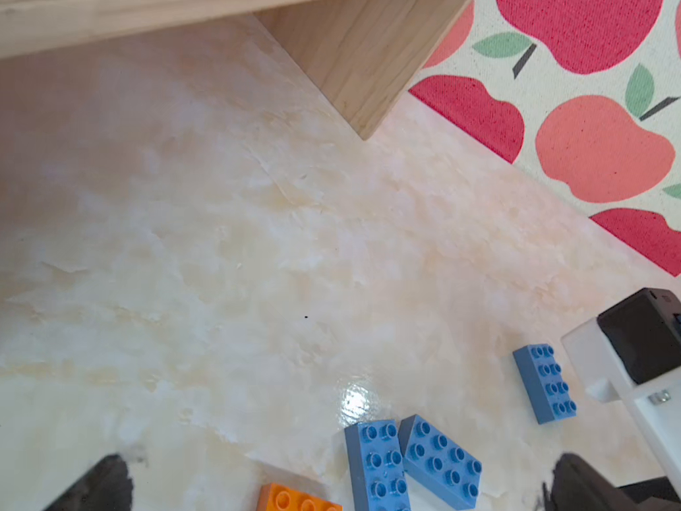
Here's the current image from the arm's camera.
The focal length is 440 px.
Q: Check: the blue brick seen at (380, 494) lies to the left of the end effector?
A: No
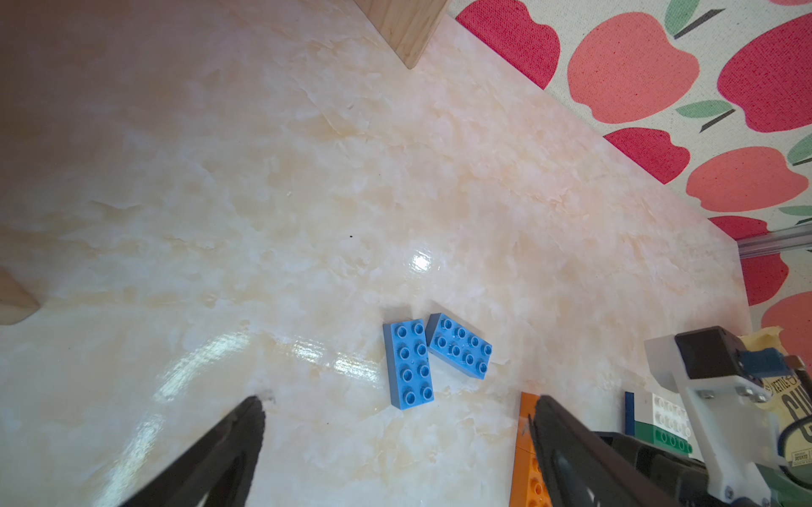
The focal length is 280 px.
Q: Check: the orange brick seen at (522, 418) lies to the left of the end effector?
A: No
